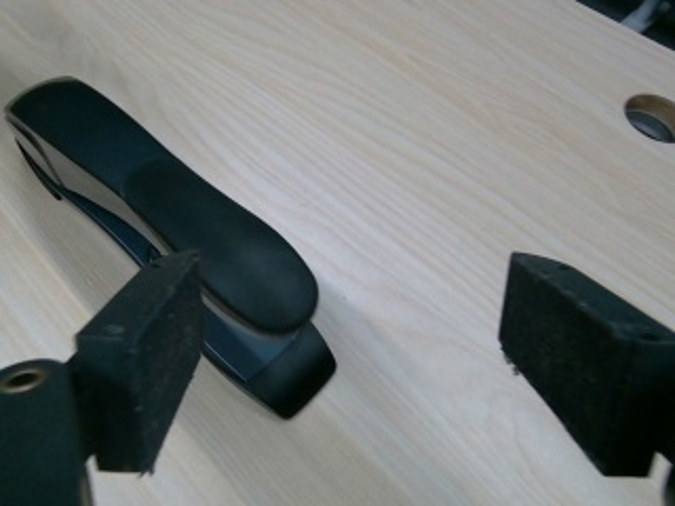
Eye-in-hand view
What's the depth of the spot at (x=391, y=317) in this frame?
10.0 in
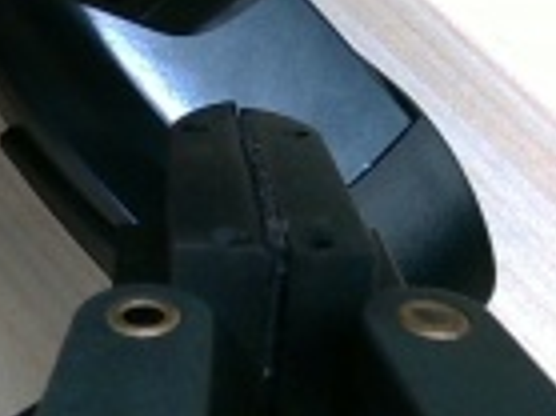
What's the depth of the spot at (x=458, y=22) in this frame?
6.2 in
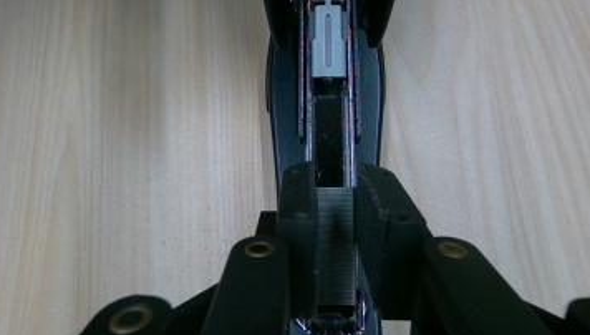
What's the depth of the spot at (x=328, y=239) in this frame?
4.2 in
